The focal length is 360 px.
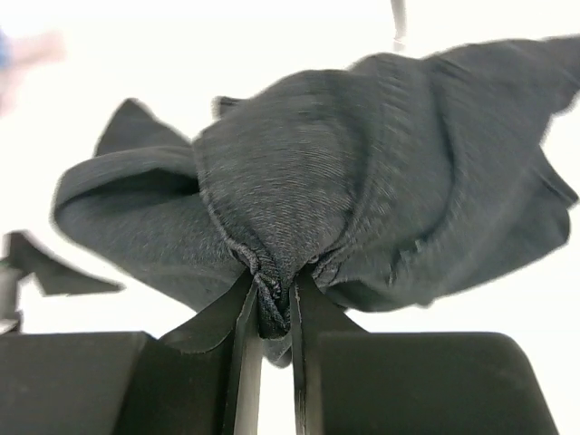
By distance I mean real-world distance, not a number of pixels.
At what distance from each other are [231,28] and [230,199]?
16.68 inches

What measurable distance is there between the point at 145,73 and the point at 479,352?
0.56m

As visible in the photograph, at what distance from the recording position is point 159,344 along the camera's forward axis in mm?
36

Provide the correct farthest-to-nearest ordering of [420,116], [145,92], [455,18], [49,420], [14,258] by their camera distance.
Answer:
[145,92] → [455,18] → [14,258] → [420,116] → [49,420]

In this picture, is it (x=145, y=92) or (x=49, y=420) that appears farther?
(x=145, y=92)

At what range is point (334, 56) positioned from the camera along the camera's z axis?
16.09 inches

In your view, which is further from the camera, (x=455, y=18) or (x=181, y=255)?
(x=455, y=18)

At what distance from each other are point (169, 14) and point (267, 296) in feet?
1.74

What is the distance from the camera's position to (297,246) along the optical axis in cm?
11.2

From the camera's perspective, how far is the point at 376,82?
0.16 metres

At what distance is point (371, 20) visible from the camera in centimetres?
40.0

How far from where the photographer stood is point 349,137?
136 millimetres

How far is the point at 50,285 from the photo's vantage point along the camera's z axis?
0.33 m

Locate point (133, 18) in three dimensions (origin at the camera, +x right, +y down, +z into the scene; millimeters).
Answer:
(-234, -299, 525)

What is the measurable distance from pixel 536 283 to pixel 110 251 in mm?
331

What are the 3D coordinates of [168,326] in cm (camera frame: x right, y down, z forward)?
(-14.8, 12.7, 42.7)

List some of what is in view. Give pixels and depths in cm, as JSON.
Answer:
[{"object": "trousers", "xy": [362, 181], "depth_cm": 12.9}]

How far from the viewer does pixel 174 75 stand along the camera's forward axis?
0.48 m
